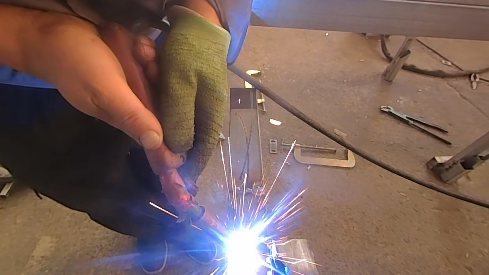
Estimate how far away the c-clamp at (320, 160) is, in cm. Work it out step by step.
Edge pixels: (281, 145), (354, 157)
Actual size ≈ 39.9 cm
Size in pixels = √((354 - 281)² + (157 - 145)²) = 74 px
Focal length ≈ 240 px
Distance = focal length · actual size / size in pixels = 240 · 39.9 / 74 = 129.4 cm
